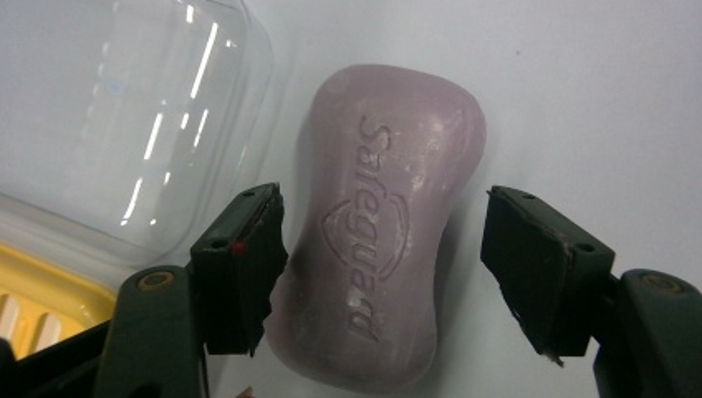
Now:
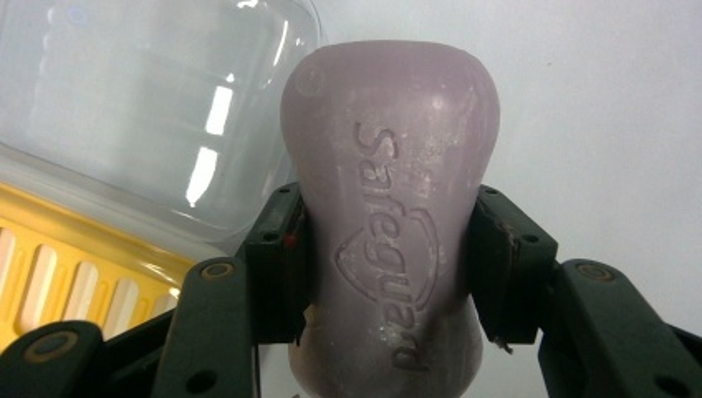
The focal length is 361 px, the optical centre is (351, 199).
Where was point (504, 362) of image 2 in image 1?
out of view
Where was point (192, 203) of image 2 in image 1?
[123, 220]
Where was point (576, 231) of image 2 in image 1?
hidden
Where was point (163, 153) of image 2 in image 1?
[93, 170]
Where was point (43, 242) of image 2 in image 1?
out of view
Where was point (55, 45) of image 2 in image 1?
out of view
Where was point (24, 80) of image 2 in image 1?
out of view
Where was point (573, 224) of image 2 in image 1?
hidden
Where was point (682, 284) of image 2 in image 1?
out of view
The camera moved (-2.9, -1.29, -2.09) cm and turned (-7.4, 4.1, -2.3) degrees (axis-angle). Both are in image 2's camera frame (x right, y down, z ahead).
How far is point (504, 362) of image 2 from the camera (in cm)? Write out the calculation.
In image 1: out of view, so can't triangulate
Estimated depth ≈ 15.4 cm
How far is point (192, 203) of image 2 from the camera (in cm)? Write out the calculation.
In image 1: (123, 220)
Lens distortion: small
Without the rotation = (123, 220) rotated by (7.4, -4.1, 2.3) degrees = (85, 163)
Disparity in x = 85 - 192 = -107 px
Pixels from centre = 85 - 351 = -266 px
Depth = (focal length × move right - pixels from centre × move ahead) / disparity = (361 × (-2.9) - (-266) × (-2.09)) / (-107) = (-1046.9 - 555.94) / (-107) = -1602.84 / (-107) = 15.0 cm
